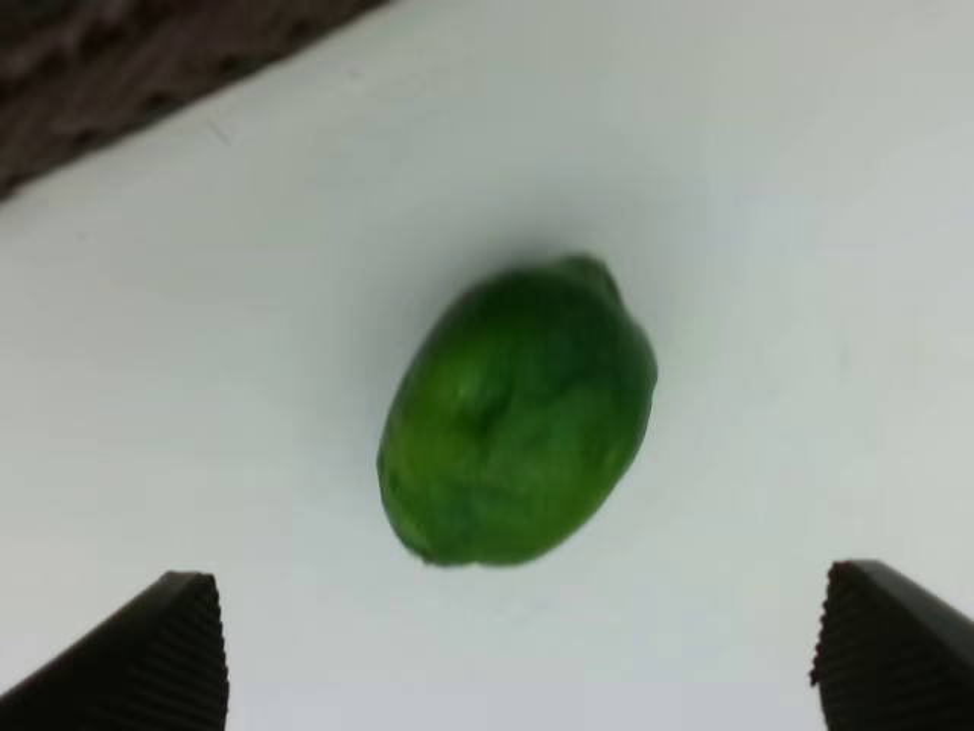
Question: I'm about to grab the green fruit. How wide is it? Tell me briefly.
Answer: 5.7cm, roughly.

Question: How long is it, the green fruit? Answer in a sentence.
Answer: It's about 8.8cm long.

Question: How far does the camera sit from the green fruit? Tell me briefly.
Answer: Approximately 20.6cm.

